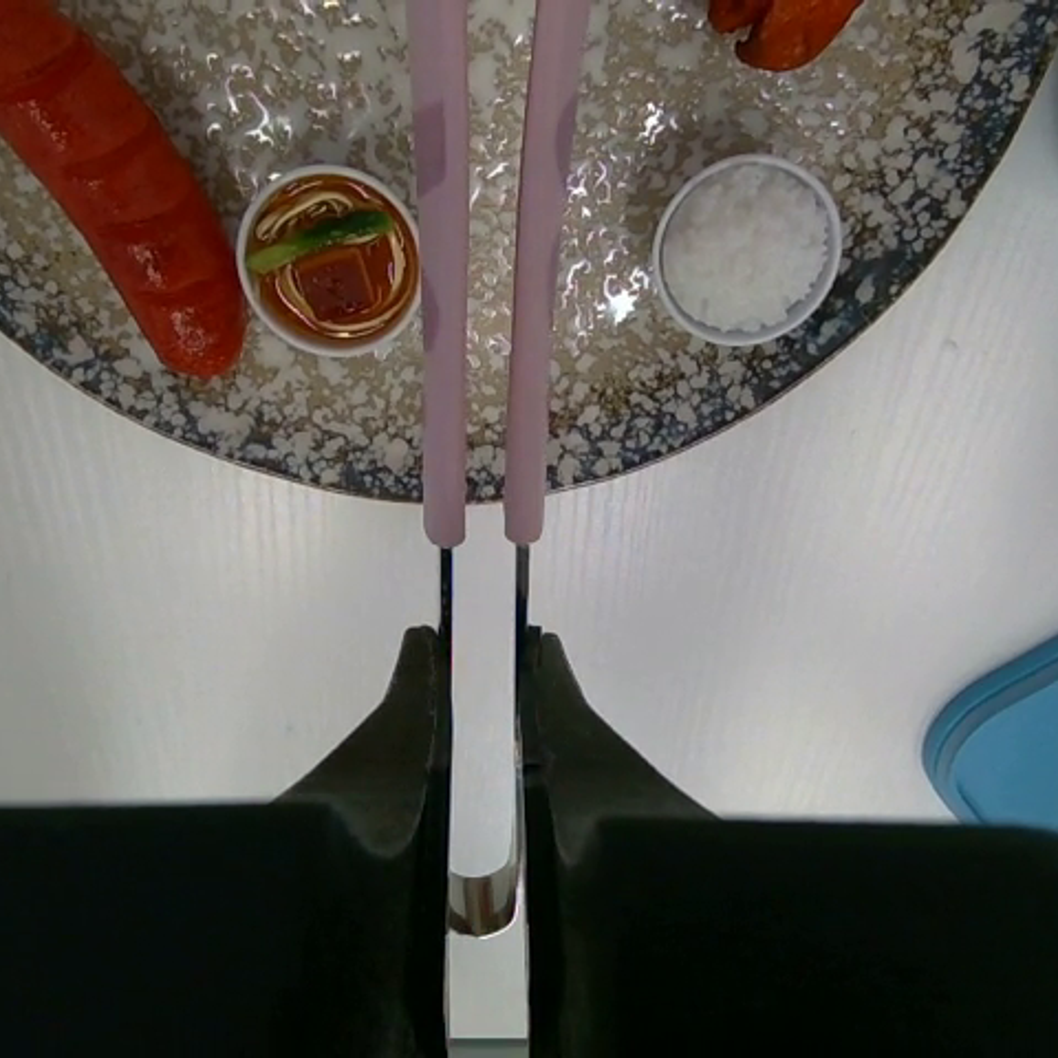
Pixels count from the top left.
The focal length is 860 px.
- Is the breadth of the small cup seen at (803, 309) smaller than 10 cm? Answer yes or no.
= yes
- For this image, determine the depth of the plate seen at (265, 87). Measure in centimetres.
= 19.4
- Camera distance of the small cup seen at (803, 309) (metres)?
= 0.201
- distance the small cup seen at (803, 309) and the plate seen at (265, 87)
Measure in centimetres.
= 13.4
